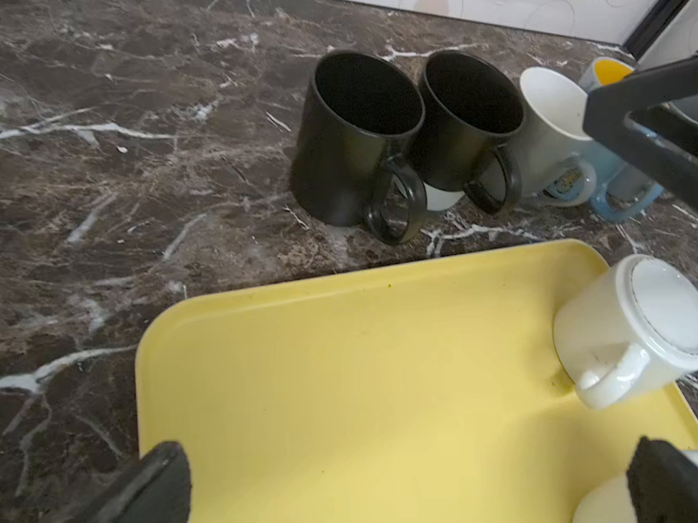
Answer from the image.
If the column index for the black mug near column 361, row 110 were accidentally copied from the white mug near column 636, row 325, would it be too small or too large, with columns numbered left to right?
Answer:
Too large
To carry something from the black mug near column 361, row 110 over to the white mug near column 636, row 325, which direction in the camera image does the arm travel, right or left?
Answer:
Right
